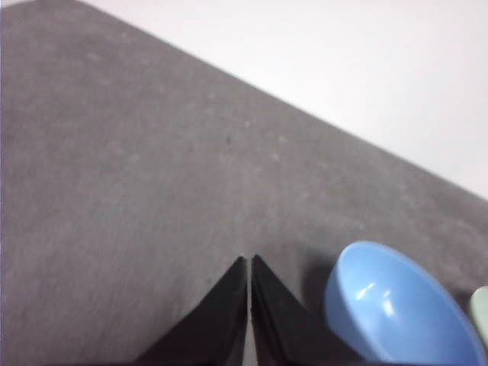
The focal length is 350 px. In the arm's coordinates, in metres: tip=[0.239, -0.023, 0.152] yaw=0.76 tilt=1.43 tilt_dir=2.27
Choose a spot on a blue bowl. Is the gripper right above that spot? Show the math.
Blue bowl: at (400, 306)
Going straight down, the gripper lands: below the picture
Error right in the picture ≈ 0.204 m
Error up in the picture ≈ 0.140 m
Picture right, in the arm's axes = (cos(yaw), sin(yaw)) = (cos(0.76), sin(0.76)) = (0.725, 0.689)
Picture up, in the arm's axes = (-sin(yaw), cos(yaw)) = (-0.689, 0.725)
Move = error right * picture right + error up * picture up = 0.204 * (0.725, 0.689) + 0.140 * (-0.689, 0.725) = (0.051, 0.242) m
Goal = tip + move = (0.239, -0.023) + (0.051, 0.242) = (0.290, 0.219) m
Distance to move = sqrt(0.051^2 + 0.242^2) = 0.247 m
Lined up (within 0.02 m)? 0.247 >= 0.02, so no
